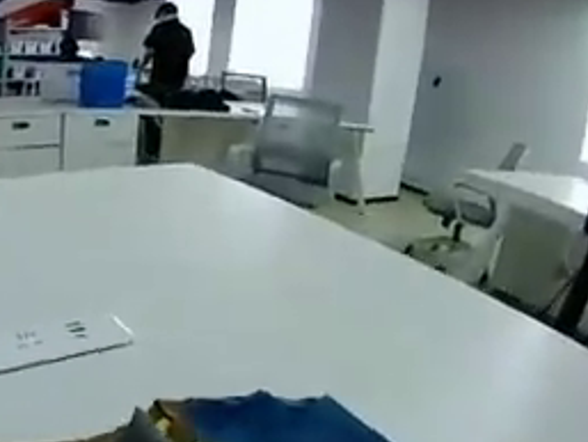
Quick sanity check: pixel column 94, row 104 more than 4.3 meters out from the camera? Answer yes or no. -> no
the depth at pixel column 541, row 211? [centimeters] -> around 180.8 centimeters
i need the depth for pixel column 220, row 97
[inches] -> around 110.3 inches
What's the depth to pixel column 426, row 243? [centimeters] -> around 333.1 centimeters
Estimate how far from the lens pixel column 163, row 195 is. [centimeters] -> around 79.3 centimeters
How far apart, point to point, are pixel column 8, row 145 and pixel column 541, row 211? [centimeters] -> around 230.6 centimeters
